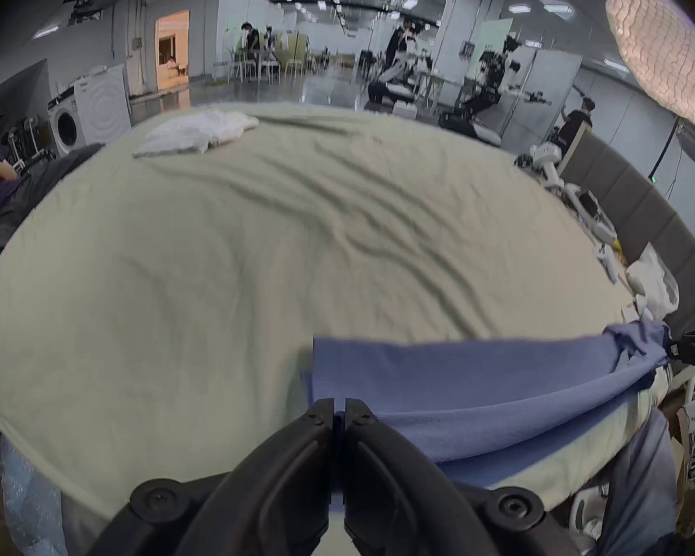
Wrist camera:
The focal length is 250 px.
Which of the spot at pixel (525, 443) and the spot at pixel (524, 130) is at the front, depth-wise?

The spot at pixel (525, 443) is closer.

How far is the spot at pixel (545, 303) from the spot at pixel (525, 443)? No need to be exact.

Somewhere around 23 centimetres.

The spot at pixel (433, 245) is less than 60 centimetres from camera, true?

yes

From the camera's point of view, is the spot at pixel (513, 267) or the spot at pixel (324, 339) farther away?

My answer is the spot at pixel (513, 267).

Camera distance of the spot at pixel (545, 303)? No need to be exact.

Looks like 29 centimetres.

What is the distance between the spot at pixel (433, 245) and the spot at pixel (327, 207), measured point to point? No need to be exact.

About 15 centimetres apart.

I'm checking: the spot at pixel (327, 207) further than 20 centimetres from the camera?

yes

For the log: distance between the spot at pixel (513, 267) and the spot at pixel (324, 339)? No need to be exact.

My estimate is 31 centimetres.

